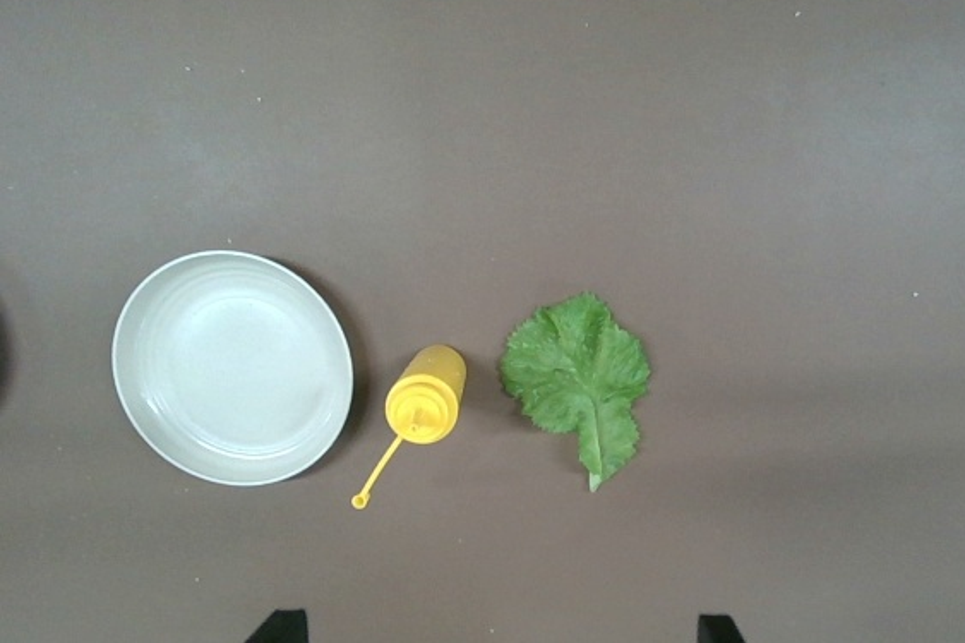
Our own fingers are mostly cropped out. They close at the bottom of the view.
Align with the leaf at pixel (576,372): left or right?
right
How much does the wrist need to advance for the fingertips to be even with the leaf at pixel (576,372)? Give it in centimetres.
about 38.9 centimetres
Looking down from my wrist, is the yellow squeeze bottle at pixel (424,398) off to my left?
yep
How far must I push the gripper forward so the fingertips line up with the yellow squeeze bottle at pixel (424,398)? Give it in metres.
about 0.271 metres
